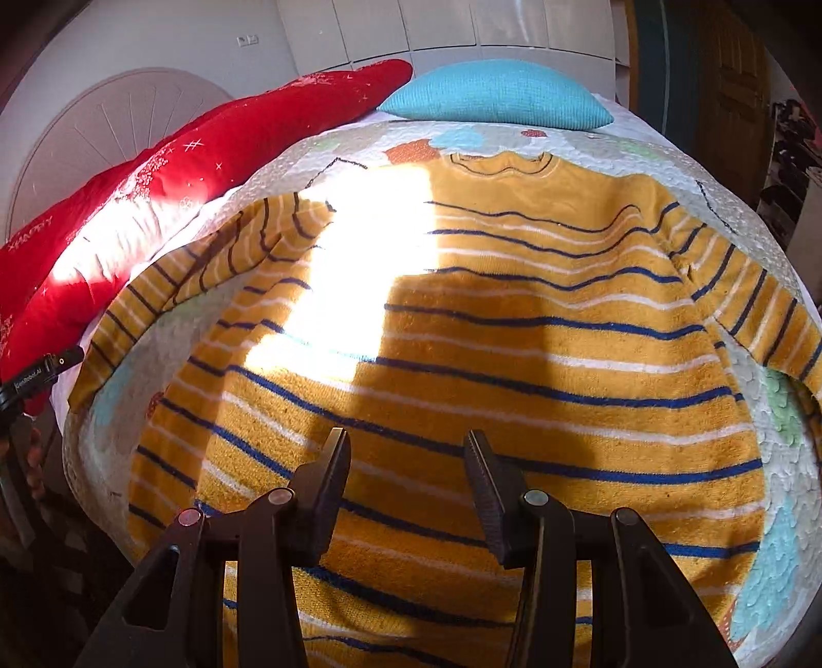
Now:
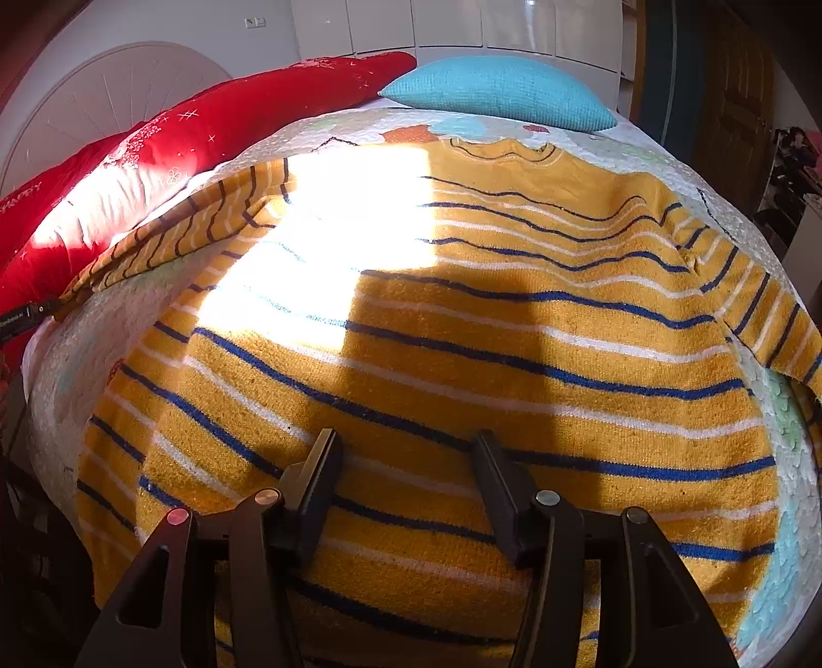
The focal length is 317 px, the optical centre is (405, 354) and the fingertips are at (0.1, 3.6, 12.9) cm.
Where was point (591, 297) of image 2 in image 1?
[582, 319]
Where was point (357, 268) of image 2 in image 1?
[371, 303]
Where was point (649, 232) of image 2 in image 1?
[640, 245]
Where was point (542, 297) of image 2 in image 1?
[537, 322]
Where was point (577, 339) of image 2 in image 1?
[569, 359]
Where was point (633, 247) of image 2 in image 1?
[624, 264]
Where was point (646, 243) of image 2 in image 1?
[636, 258]
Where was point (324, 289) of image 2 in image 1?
[344, 324]
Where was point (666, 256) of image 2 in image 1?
[658, 268]
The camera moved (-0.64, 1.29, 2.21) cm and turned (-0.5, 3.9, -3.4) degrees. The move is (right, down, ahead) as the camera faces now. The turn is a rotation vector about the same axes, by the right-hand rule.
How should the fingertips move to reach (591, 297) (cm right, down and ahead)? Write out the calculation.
Match in image 1: (582, 319)
Lens distortion: too large to triangulate
Depth by eye ≈ 14.1 cm
Right of the camera ≈ 9.6 cm
Down from the camera ≈ -3.0 cm
Offset = (right, down, depth) - fingertips = (9.6, -3.0, 14.1) - (0.1, 3.6, 12.9) = (9.5, -6.6, 1.2) cm
Between the fingers? no
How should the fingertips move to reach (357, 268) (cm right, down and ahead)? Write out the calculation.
Match in image 1: (371, 303)
Lens distortion: small
Corrected for the turn = (371, 303) rotated by (0.5, -3.9, 3.4) degrees = (352, 297)
Shift in y = 297 - 268 = 29 px
Pixels from centre = 297 - 354 = -57 px
Depth = (focal length * move down - pixels from centre * move ahead) / shift = (317 * 1.29 - (-57) * 2.21) / 29 = (408.93 - (-125.97)) / 29 = 534.9 / 29 = 18.4 cm
Right of the camera ≈ -2.9 cm
Down from the camera ≈ -5.1 cm
Offset = (right, down, depth) - fingertips = (-2.9, -5.1, 18.4) - (0.1, 3.6, 12.9) = (-3.0, -8.7, 5.5) cm
Between the fingers? no
